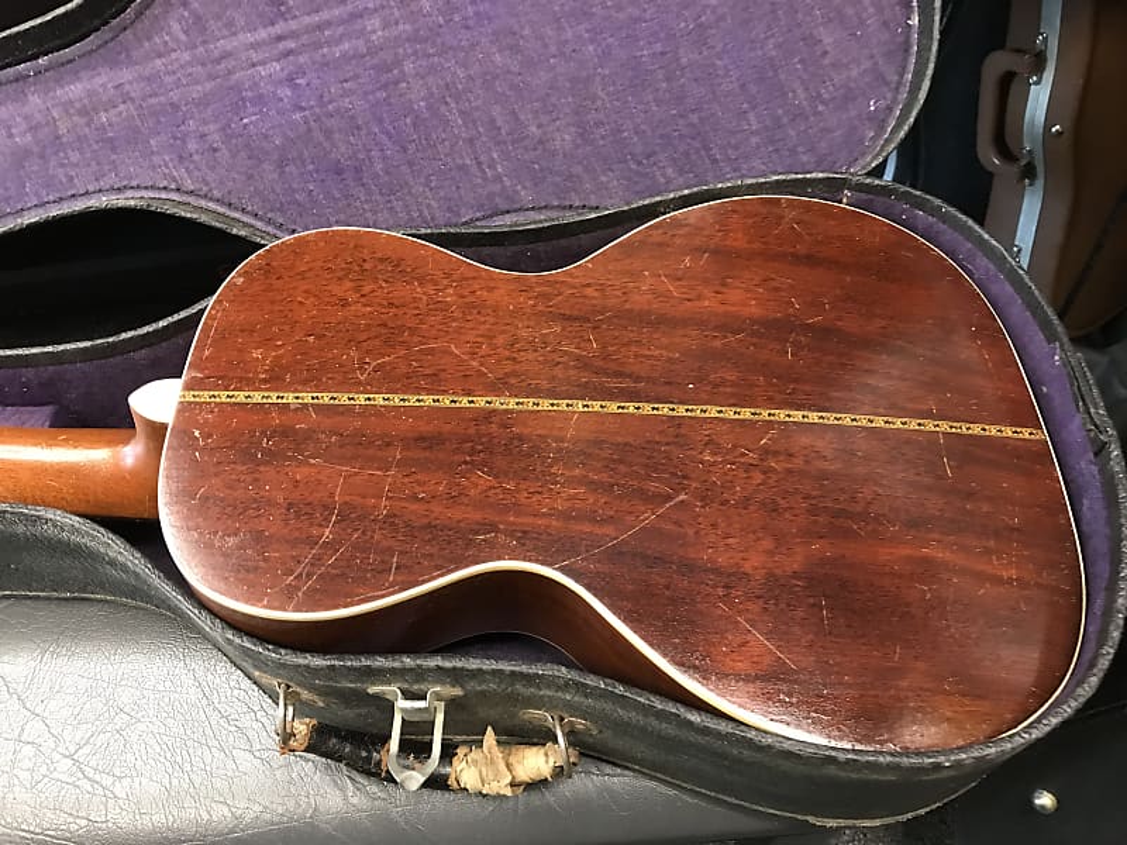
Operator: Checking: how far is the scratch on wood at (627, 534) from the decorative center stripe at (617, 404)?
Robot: 78 mm
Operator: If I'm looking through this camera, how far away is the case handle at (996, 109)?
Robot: 872 mm
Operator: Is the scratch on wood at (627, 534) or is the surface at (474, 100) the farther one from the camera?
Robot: the surface at (474, 100)
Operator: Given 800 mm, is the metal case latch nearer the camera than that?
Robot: yes
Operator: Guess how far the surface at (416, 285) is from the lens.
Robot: 682 mm
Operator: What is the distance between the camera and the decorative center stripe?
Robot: 643 mm
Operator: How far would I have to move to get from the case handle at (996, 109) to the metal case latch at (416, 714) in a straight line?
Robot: 621 mm
